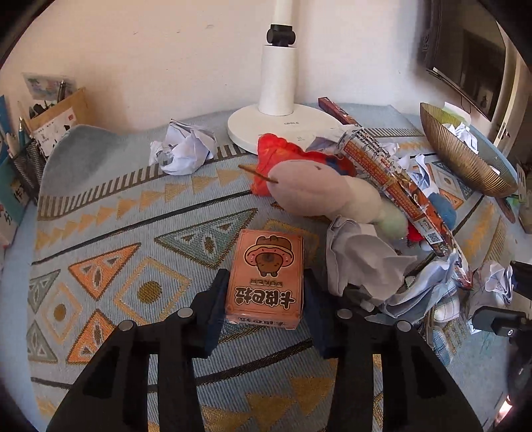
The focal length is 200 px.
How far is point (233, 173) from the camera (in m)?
0.19
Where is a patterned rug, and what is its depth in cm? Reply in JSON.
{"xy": [130, 239], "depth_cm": 14.2}
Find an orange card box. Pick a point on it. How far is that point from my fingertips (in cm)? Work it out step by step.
Where the fingertips would meet: at (263, 275), depth: about 13.1 cm
Orange card box: at (265, 290), depth: about 10.0 cm
Ahead = object depth - fingertip depth = 10.0 - 13.1 = -3.1 cm
Right of the fingertips: about 0.1 cm
Down from the fingertips: about 0.0 cm
Total distance = sqrt(ahead^2 + right^2 + down^2) = sqrt((-3.1)^2 + 0.1^2 + 0.0^2) = 3.1 cm
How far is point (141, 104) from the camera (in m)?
0.23
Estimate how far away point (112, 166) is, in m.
0.20
